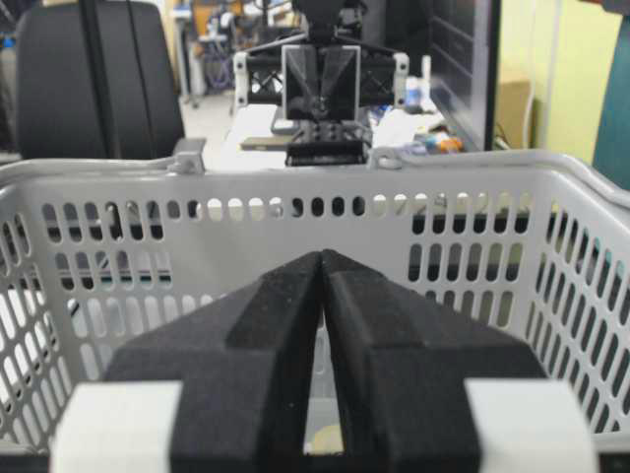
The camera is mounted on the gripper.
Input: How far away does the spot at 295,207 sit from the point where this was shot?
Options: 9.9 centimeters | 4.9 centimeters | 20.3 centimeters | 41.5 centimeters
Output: 41.5 centimeters
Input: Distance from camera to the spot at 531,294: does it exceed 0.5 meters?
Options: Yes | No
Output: No
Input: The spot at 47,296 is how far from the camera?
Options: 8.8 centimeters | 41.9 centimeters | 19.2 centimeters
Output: 41.9 centimeters
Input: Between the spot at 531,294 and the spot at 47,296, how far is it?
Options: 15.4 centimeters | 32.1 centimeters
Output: 32.1 centimeters
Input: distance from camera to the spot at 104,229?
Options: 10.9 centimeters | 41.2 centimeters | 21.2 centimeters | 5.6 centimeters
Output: 41.2 centimeters
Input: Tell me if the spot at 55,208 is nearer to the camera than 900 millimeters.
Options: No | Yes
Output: Yes
